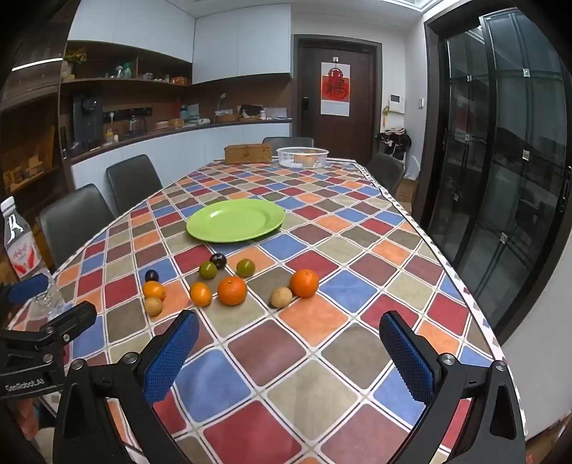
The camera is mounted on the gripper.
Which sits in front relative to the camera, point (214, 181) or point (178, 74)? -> point (214, 181)
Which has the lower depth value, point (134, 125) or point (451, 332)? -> point (451, 332)
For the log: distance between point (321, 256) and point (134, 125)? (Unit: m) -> 1.900 m
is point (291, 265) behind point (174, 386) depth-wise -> yes
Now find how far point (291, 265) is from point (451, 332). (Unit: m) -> 0.275 m
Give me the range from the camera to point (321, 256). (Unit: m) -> 0.386 m
